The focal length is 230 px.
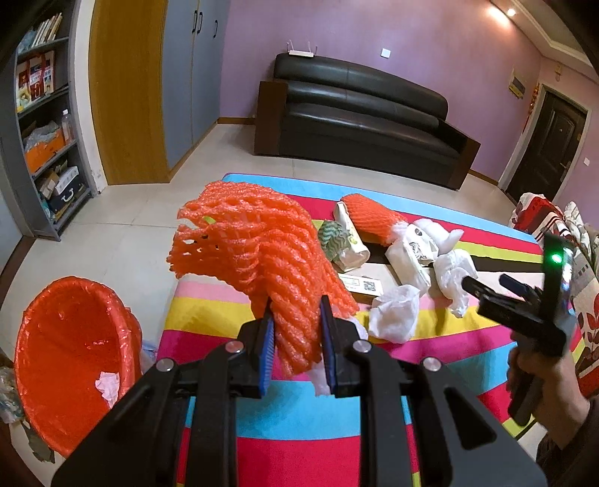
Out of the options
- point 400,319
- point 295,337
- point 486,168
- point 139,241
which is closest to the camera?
point 295,337

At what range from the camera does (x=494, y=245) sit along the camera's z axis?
1.491 ft

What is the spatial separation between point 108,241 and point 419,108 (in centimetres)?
257.8

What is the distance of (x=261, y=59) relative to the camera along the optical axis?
156.0cm

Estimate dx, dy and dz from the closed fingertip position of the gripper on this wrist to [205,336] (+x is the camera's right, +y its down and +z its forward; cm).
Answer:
(-10.1, 6.4, 9.3)

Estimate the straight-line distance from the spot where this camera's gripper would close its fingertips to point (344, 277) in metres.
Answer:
0.178

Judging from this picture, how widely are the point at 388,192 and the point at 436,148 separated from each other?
0.640 m

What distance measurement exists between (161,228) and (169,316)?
83.5cm

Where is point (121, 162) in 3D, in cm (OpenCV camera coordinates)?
(-105.0, -49.9, 100.4)

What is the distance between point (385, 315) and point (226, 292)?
0.626ft

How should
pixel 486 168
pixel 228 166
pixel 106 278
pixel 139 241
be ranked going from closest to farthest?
1. pixel 106 278
2. pixel 139 241
3. pixel 228 166
4. pixel 486 168

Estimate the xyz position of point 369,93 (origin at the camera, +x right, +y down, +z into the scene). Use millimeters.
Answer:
(625, -1346, 1645)

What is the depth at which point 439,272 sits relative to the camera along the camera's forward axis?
0.310 metres

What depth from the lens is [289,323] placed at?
99 millimetres

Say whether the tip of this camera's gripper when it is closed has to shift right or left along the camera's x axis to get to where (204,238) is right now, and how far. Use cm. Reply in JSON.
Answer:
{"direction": "left", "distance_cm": 4.8}

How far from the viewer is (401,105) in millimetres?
1667

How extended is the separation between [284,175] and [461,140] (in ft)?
5.154

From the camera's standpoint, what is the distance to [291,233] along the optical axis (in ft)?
0.371

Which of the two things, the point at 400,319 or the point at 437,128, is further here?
the point at 437,128

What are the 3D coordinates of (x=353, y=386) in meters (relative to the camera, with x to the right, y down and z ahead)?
(0.018, 0.045, 0.063)

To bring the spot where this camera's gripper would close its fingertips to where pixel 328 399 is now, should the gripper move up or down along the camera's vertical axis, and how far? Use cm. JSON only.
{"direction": "down", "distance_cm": 12.1}

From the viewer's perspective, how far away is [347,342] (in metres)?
0.083

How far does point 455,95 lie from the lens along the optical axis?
168.3 cm

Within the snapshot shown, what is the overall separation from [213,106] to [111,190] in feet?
3.813

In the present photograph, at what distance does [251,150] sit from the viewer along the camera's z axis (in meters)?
1.579

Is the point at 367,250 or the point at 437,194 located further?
the point at 437,194

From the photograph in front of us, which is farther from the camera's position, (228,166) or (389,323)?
(228,166)
